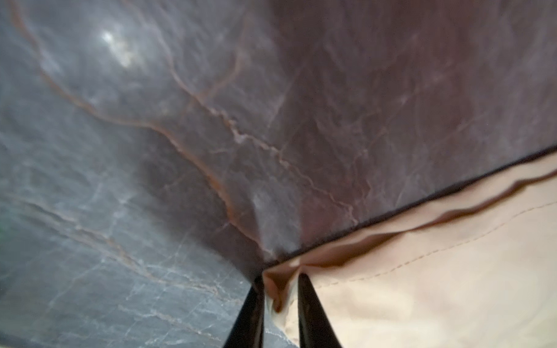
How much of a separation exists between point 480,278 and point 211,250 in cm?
15.8

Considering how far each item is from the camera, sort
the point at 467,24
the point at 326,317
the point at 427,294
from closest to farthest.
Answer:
the point at 467,24 → the point at 326,317 → the point at 427,294

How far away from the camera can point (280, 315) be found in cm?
10.0

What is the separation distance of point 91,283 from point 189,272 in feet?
0.112

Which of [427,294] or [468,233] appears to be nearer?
[468,233]

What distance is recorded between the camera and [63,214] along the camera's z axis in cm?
6.0

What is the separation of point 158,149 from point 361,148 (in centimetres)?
5.8

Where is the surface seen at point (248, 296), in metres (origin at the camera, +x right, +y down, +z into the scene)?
(-0.012, 0.044, 0.080)

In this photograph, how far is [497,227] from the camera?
9.7cm

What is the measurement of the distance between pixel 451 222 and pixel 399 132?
0.057 meters

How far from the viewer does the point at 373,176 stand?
0.232 feet

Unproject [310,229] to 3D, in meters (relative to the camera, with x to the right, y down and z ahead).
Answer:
(0.012, 0.020, 0.081)

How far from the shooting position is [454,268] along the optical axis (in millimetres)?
112

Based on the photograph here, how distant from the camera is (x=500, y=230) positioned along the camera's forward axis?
0.325 ft

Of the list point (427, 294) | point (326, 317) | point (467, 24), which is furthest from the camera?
point (427, 294)

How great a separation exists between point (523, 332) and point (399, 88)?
0.329 metres

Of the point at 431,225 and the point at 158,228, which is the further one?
the point at 431,225

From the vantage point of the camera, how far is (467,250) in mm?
104

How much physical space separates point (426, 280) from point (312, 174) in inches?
3.97

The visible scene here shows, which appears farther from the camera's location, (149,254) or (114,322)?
(114,322)

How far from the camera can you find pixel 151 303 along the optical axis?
91 mm

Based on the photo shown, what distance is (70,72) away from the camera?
0.042m

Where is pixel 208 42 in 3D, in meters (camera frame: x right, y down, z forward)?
(-0.015, -0.026, 0.043)
